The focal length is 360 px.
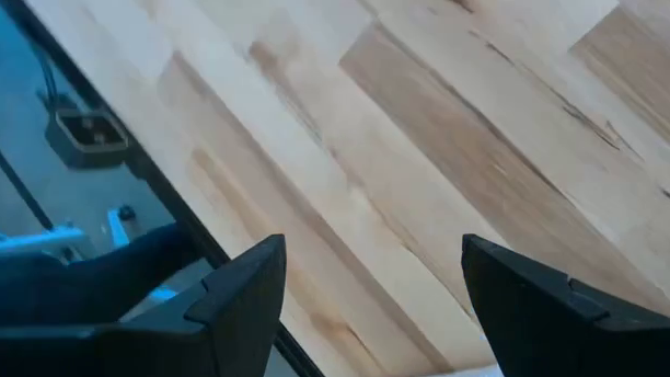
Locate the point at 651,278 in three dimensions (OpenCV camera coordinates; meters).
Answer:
(0.183, 0.052, 0.198)

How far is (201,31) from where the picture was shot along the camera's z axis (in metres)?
0.296

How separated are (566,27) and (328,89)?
5.96 inches

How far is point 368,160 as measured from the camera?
0.255 meters

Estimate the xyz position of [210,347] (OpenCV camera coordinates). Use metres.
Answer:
(-0.021, 0.027, 0.060)

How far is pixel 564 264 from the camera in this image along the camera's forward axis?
215 mm

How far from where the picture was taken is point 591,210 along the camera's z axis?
20.5cm

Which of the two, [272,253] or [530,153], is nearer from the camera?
[272,253]

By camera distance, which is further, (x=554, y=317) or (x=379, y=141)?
(x=379, y=141)

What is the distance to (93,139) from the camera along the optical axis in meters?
0.309

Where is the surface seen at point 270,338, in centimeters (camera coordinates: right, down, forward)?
(-1.6, 3.8, 9.1)

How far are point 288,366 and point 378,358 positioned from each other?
9.5 centimetres

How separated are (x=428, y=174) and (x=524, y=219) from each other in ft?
0.218

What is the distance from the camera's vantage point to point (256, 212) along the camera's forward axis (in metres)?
0.300

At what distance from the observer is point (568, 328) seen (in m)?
0.061

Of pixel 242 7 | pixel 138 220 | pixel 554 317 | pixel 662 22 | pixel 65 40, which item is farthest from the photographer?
pixel 138 220

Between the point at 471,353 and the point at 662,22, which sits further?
the point at 471,353

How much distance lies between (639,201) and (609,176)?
2.1 cm

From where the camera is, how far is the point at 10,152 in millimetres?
1923

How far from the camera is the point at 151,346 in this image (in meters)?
0.045

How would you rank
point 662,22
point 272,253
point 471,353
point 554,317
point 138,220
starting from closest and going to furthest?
point 554,317 → point 272,253 → point 662,22 → point 471,353 → point 138,220

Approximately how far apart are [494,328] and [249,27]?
0.890 feet

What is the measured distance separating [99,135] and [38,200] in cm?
205.0
